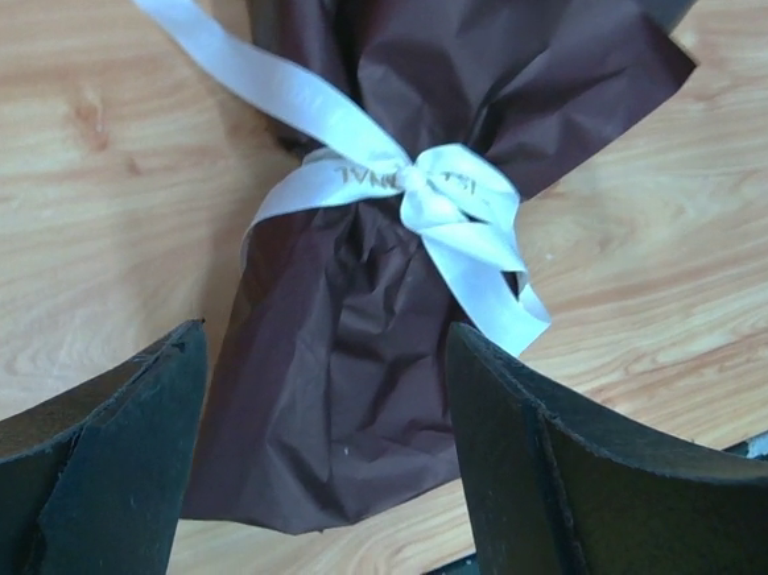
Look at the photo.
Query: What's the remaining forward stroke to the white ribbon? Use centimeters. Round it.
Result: Approximately 12 centimeters
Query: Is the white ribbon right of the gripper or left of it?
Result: Right
